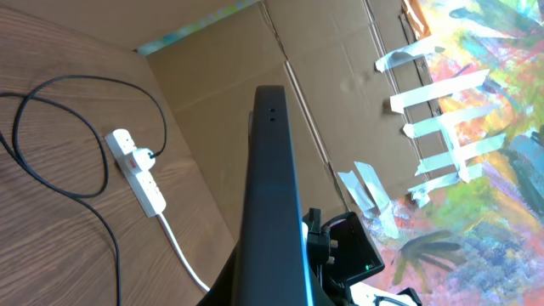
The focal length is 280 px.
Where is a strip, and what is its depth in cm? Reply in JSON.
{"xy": [452, 85], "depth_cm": 93.0}
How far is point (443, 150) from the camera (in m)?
0.972
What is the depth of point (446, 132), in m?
0.960
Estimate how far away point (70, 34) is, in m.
0.619
